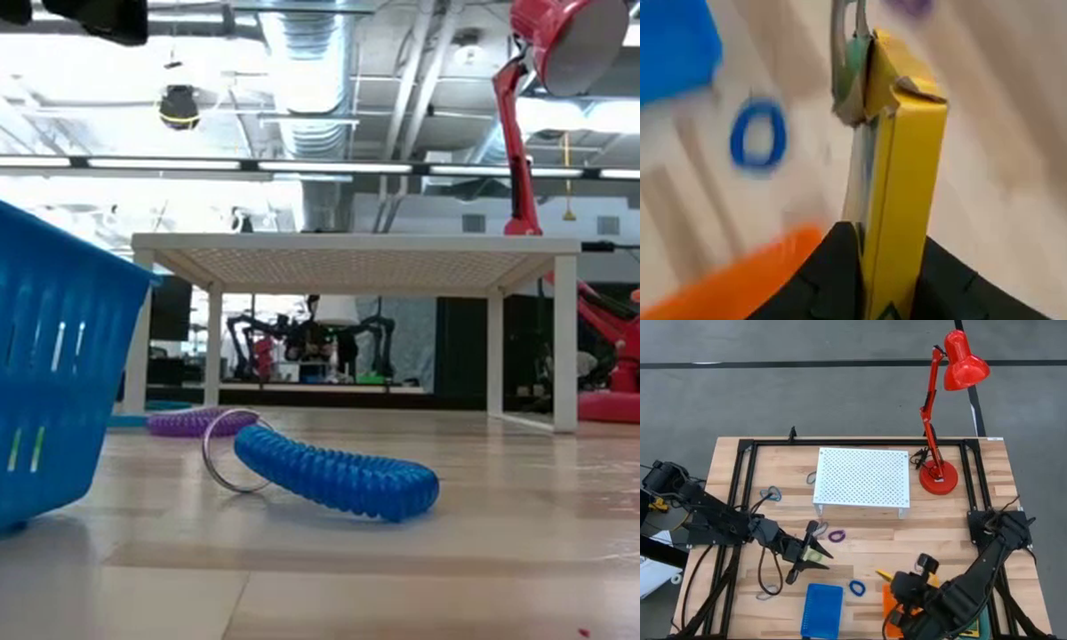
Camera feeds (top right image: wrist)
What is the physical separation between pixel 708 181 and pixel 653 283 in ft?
0.277

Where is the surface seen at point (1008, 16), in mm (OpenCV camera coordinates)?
(146, -135, 408)

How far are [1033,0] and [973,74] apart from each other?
10.6cm

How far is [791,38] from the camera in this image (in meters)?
0.366

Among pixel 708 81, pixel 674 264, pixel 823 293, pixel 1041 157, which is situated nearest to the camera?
pixel 823 293

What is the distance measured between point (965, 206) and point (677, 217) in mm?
229

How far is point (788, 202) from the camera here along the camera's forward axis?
1.086ft

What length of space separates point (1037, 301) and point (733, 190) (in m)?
0.257

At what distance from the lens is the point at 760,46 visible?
0.360m

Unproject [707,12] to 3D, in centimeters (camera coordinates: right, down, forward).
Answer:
(-10.3, -10.4, 29.6)

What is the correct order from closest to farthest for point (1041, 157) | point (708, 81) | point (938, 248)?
point (938, 248) → point (708, 81) → point (1041, 157)

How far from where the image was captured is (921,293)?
0.072 m

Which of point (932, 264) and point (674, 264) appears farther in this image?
point (674, 264)

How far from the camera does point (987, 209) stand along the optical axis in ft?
1.171

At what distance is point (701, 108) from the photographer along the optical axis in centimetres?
33.8

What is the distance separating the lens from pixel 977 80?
0.385m

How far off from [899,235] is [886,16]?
0.347 m

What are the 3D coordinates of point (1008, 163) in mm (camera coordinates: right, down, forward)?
(132, 3, 370)

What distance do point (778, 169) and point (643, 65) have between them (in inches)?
5.51

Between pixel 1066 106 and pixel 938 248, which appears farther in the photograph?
pixel 1066 106

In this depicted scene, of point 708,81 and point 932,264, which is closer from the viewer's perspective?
point 932,264

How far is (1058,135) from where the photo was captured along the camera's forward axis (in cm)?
38.5

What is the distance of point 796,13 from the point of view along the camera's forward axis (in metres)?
0.373
